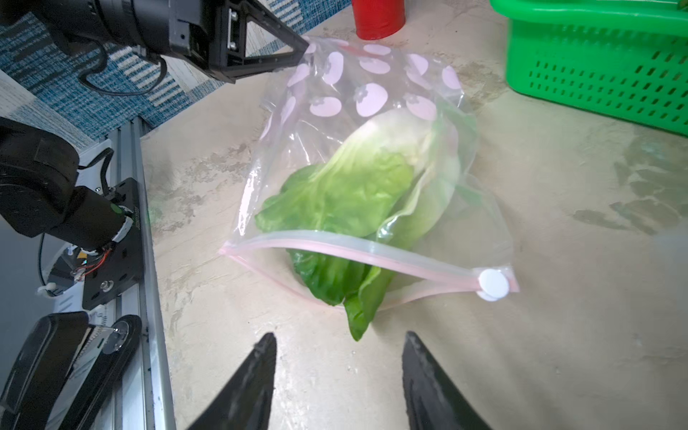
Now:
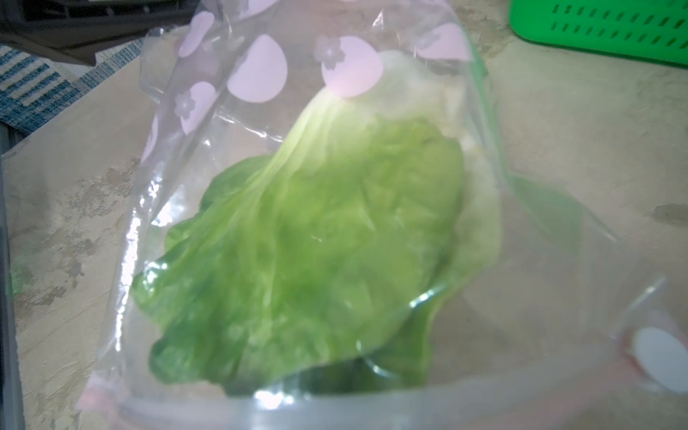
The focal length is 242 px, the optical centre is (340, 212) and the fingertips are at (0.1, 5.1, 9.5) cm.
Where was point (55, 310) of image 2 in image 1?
[176, 235]
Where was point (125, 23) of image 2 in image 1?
[265, 66]
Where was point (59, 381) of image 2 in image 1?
[179, 273]
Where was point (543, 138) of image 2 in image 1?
[512, 160]
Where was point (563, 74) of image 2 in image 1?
[537, 118]
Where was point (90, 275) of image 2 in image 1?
[198, 217]
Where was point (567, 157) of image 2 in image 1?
[525, 174]
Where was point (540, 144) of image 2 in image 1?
[510, 164]
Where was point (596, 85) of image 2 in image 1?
[558, 128]
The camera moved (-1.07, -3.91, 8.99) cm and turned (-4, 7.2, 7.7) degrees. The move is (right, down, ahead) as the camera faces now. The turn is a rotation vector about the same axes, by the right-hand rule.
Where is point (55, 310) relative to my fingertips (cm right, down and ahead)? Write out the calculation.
Match in image 1: (176, 235)
Lens distortion: small
Without the rotation = (176, 235) rotated by (4, -7.2, -7.7) degrees = (133, 245)
Disparity in x = 133 - 55 = 78 px
Pixels from centre = 133 - 340 = -207 px
Depth = (focal length * move right - pixels from centre * move ahead) / disparity = (242 * (-1.07) - (-207) * 8.99) / 78 = (-258.94 - (-1860.93)) / 78 = 1601.99 / 78 = 20.5 cm
Right of the camera ≈ -24.3 cm
Down from the camera ≈ 7.8 cm
From the fingertips = (right, down, depth) - fingertips = (-24.3, 7.8, 20.5) - (0.1, 5.1, 9.5) = (-24.4, 2.7, 11.0) cm
Would the fingertips close on that exact spot? no
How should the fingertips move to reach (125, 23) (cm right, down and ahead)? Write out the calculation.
Match in image 1: (265, 66)
Lens distortion: small
Without the rotation = (265, 66) rotated by (4, -7.2, -7.7) degrees = (203, 48)
Disparity in x = 203 - 125 = 78 px
Pixels from centre = 203 - 340 = -137 px
Depth = (focal length * move right - pixels from centre * move ahead) / disparity = (242 * (-1.07) - (-137) * 8.99) / 78 = (-258.94 - (-1231.63)) / 78 = 972.69 / 78 = 12.5 cm
Right of the camera ≈ -11.2 cm
Down from the camera ≈ -9.2 cm
From the fingertips = (right, down, depth) - fingertips = (-11.2, -9.2, 12.5) - (0.1, 5.1, 9.5) = (-11.3, -14.3, 3.0) cm
Would the fingertips close on that exact spot? no
